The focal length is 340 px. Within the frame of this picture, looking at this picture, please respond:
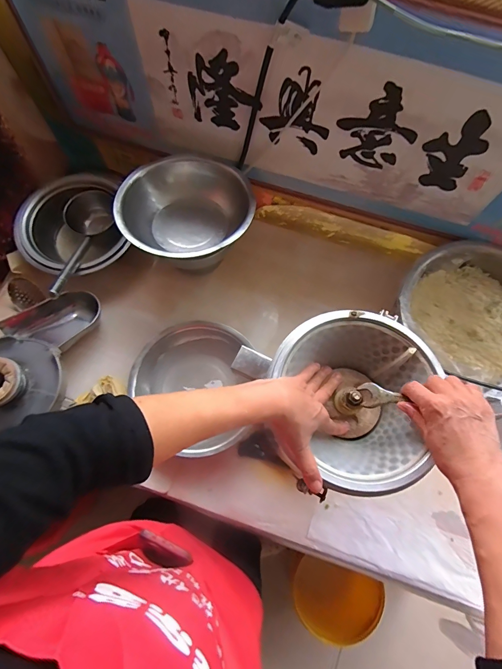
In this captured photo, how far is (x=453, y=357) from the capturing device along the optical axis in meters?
0.837

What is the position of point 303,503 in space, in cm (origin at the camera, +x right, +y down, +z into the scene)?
(12.1, 39.0, 78.2)

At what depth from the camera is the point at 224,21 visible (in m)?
0.638

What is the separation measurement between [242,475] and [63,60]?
113.1 cm

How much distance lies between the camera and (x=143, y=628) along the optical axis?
0.817ft

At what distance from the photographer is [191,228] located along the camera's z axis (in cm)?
85.7

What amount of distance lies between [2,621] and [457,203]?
1.007 m

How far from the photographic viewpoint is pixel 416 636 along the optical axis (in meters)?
1.053

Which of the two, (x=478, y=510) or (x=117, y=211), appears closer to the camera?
(x=478, y=510)

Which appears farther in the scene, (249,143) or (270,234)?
(270,234)

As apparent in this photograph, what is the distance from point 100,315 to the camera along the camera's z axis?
0.887m

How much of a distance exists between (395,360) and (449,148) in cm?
51.8

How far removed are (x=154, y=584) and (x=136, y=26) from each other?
96.7 cm

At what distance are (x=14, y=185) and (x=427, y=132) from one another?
1018 millimetres

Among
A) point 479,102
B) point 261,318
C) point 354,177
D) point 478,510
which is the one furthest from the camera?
point 261,318

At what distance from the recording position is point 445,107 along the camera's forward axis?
25.45 inches

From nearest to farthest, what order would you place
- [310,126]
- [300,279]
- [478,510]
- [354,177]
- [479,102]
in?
[478,510], [479,102], [310,126], [354,177], [300,279]

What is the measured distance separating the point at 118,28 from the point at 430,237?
0.895 meters

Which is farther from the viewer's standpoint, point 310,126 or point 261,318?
point 261,318

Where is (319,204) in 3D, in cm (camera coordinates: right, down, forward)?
(20.1, -37.8, 99.1)

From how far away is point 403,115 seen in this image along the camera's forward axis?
2.243 feet

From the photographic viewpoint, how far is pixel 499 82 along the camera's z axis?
583mm

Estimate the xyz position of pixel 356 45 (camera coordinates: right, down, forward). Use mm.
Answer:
(187, -514, 604)
